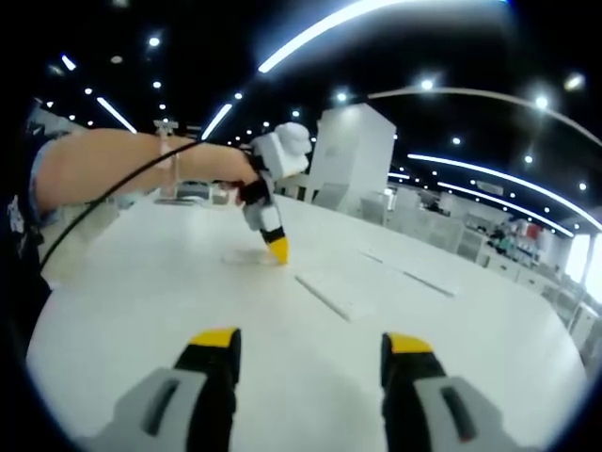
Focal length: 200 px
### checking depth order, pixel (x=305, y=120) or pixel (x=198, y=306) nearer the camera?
pixel (x=198, y=306)

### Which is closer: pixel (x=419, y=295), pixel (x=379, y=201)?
pixel (x=419, y=295)

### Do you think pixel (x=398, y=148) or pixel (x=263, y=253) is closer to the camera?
pixel (x=263, y=253)

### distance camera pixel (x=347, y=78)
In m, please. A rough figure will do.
approximately 2.2 m

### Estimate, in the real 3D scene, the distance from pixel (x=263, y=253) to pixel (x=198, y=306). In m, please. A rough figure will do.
approximately 0.2 m

